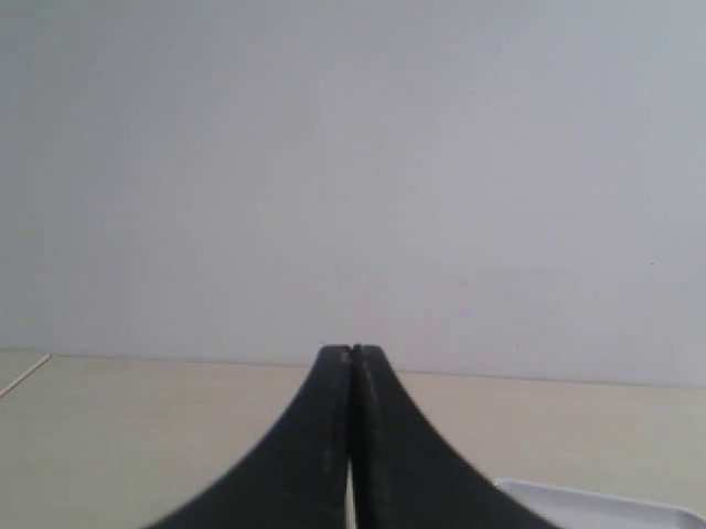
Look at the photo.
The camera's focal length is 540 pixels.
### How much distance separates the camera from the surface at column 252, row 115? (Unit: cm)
~62.2 cm

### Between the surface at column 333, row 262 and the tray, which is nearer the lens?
The tray

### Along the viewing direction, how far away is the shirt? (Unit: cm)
I can't spot any shirt.

